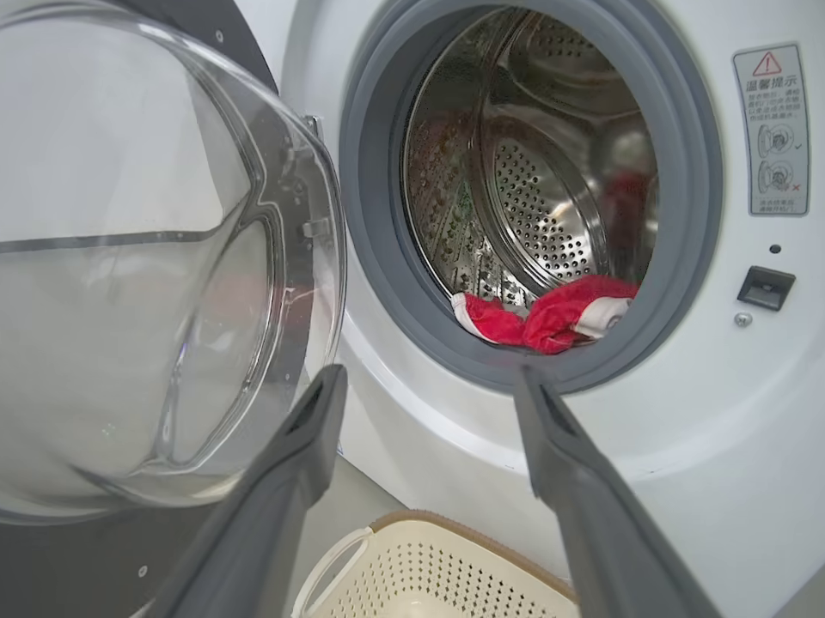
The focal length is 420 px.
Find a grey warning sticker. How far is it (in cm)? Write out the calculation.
Position in the image: (772, 130)
Edges: (765, 48), (784, 216)
Apparent size = √((784 − 765)² + (216 − 48)²) = 169 px
Real size ≈ 8.3 cm
Depth = focal length × real size / apparent size = 420 × 8.3 / 169 = 20.6 cm
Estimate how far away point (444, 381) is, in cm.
47.4
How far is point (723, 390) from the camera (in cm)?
27.6
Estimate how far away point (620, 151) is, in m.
0.585
